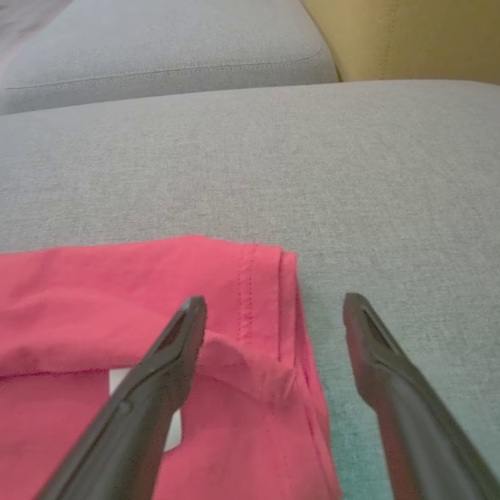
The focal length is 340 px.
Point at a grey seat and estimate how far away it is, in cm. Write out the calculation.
Pixel: (125, 49)
Edges: (15, 59), (317, 30)
Apparent size = √((317 − 15)² + (59 − 30)²) = 303 px
True size ≈ 49.4 cm
Distance from the camera = focal length × true size ÷ apparent size = 340 × 49.4 ÷ 303 = 55.4 cm
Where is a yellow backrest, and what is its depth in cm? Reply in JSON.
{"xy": [482, 40], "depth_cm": 45.6}
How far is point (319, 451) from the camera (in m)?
0.124
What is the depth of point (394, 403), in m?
0.072
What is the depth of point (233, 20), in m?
0.564
